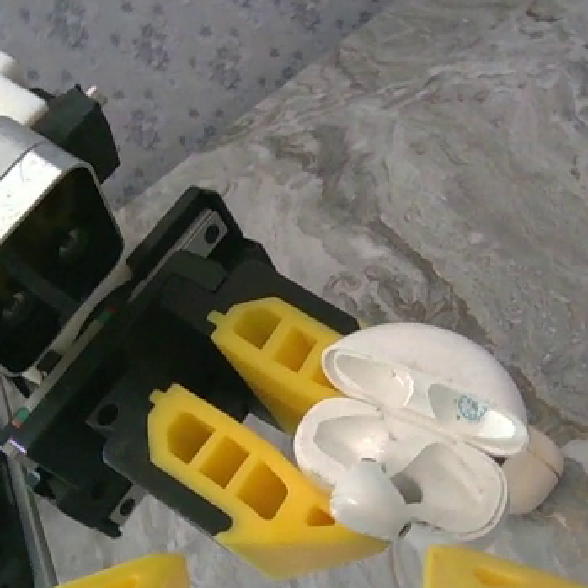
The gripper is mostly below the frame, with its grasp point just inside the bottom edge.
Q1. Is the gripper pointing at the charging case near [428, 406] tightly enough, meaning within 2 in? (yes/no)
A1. Yes

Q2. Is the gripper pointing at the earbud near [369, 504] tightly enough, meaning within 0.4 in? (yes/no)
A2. No

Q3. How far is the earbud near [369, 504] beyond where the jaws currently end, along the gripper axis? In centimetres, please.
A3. Roughly 3.5 cm.

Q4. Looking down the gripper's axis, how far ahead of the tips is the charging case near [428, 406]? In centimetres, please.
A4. I'd say 5.2 cm.

